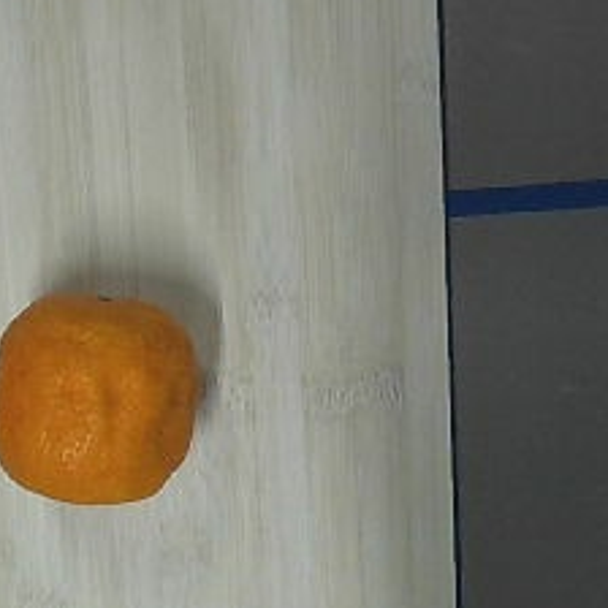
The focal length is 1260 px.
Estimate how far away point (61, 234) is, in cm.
46.6
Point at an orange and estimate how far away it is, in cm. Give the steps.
Position in the image: (93, 373)
Edges: (85, 503), (103, 298)
Size in pixels = sqrt((103 - 85)^2 + (503 - 298)^2) = 206 px
Actual size: about 7.0 cm
Distance = focal length * actual size / size in pixels = 1260 * 7.0 / 206 = 42.8 cm
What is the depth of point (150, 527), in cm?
48.5
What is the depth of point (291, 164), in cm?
45.9
